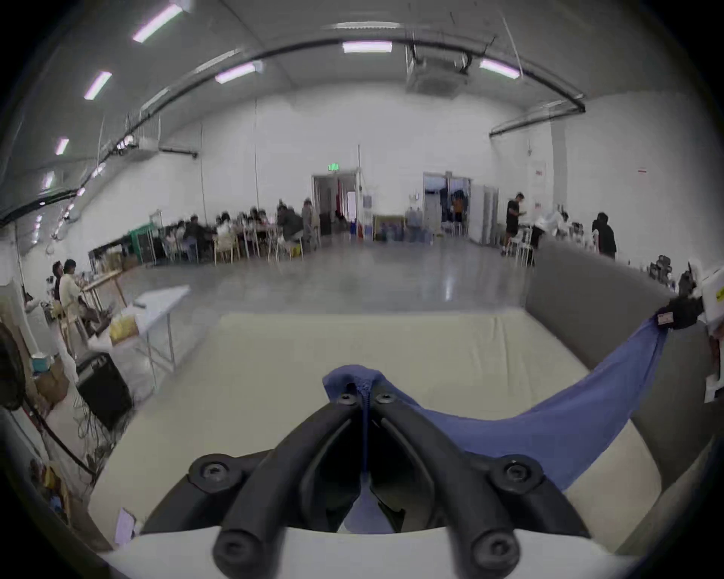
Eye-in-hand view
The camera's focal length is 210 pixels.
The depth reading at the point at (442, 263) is 4.05 metres.
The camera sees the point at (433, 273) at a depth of 3.51 metres.
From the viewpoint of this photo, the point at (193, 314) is 2.22 metres away.
